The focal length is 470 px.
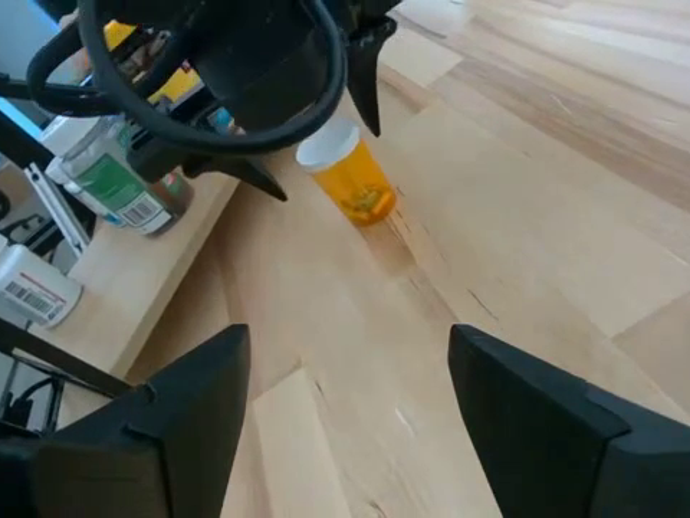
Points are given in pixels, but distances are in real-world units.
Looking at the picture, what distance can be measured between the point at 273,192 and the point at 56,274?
0.231 meters

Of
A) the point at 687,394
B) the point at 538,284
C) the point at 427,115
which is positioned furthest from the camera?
the point at 427,115

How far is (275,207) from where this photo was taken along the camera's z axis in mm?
416

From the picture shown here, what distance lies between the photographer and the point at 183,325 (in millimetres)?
379

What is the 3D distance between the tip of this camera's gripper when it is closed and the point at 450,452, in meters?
0.128

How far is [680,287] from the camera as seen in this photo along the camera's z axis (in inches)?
8.04

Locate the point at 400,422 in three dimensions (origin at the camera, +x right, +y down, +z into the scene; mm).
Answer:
(27, 80, 230)

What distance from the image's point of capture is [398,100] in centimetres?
41.6

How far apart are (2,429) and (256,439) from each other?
233 millimetres

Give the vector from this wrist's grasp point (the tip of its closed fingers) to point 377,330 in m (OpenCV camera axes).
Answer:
(0.016, 0.022, 0.162)

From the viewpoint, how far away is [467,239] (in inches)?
10.98

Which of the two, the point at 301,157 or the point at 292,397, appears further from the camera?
the point at 301,157

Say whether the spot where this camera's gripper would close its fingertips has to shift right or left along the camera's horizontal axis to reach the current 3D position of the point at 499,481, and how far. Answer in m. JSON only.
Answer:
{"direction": "right", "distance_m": 0.026}

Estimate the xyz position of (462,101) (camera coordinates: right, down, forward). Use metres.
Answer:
(0.089, -0.121, 0.365)

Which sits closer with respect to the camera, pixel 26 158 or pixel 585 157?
pixel 585 157

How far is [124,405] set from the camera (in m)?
0.065

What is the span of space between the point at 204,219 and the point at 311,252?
9.8cm

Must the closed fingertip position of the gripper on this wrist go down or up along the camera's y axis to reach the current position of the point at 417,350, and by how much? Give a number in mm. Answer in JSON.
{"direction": "down", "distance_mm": 29}

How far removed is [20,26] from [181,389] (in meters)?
4.915

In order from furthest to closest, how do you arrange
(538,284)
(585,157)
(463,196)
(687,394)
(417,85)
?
(417,85) > (463,196) > (585,157) > (538,284) > (687,394)

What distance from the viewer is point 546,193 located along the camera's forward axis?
27.0 centimetres

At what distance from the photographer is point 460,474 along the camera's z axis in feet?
0.661

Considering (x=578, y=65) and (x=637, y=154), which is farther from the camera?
(x=578, y=65)

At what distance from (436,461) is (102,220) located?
46.0cm

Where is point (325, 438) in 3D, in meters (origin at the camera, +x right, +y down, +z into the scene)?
(-0.011, 0.095, 0.245)

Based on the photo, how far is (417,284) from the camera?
0.278m

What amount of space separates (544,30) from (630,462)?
0.384 metres
